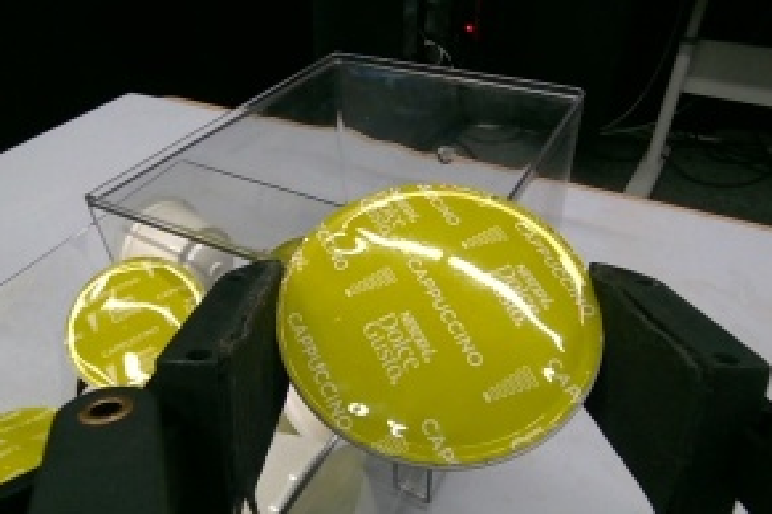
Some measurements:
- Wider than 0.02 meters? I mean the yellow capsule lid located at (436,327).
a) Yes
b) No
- a
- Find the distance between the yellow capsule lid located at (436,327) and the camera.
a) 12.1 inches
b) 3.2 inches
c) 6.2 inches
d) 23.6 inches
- b
